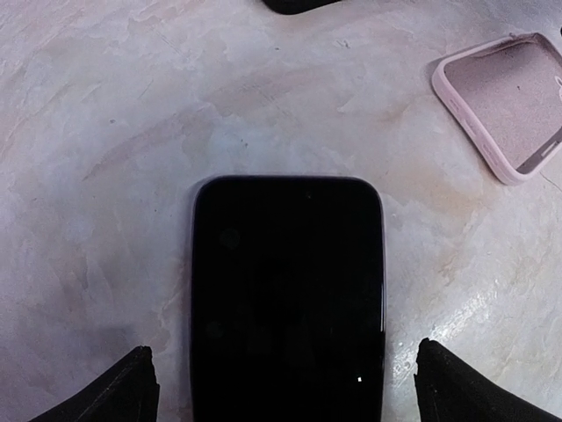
Q: Under 6 inches from the camera, the spot at pixel (413, 409)?
A: yep
Q: Estimate how far from the lens the phone @ (288, 299) is.
A: around 4.3 inches
Q: how far apart the phone @ (288, 299) and the spot at pixel (413, 409)
A: around 2.9 inches
Q: Of the two, the spot at pixel (169, 337) and the spot at pixel (497, 122), which one is farther back?
A: the spot at pixel (497, 122)
Q: From the camera, how far is the spot at pixel (506, 386)?
A: around 4.2 inches
Q: Looking at this photo, what's the depth of the spot at pixel (120, 26)?
A: around 5.9 inches
